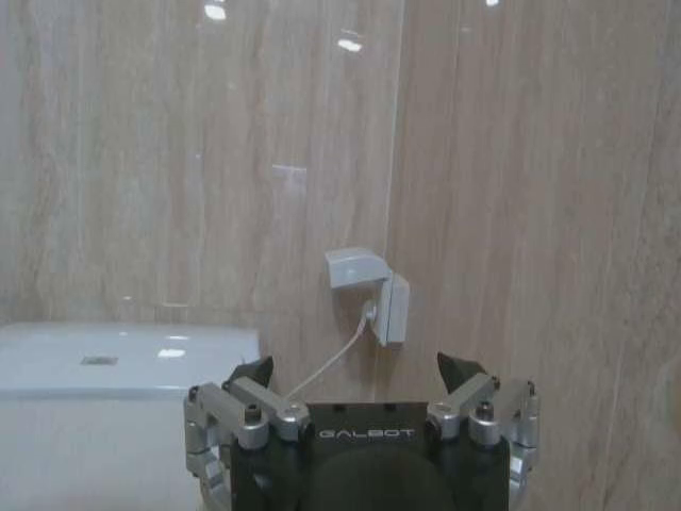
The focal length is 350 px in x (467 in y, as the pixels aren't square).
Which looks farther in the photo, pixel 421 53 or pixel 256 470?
pixel 421 53

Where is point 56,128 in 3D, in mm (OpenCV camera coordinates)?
(-520, -180, 614)

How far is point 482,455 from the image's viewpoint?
0.406ft

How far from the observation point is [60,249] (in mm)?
627

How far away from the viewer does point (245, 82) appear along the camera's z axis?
0.67 m

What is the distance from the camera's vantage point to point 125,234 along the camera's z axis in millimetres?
645

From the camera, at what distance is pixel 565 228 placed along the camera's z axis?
11.75 inches

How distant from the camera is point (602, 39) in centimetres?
27.6

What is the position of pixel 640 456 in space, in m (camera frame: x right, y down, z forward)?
(0.199, 0.098, 0.227)

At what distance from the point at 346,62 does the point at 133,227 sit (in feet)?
1.59

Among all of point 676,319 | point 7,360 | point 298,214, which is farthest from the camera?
point 298,214

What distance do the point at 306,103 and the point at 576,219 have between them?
531 millimetres

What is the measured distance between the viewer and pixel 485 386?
14.7 cm

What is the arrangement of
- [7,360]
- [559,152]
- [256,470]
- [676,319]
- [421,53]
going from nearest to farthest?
[256,470] < [676,319] < [559,152] < [7,360] < [421,53]

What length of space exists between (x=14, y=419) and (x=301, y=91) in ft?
1.87

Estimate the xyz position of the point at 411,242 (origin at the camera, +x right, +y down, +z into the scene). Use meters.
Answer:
(0.122, -0.025, 0.616)

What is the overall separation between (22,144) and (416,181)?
0.71 meters

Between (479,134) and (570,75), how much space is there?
13.3 centimetres

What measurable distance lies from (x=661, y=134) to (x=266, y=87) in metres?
0.61

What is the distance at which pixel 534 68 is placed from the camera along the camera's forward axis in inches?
13.70

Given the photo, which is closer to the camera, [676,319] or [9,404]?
[676,319]

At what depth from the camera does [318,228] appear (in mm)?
710
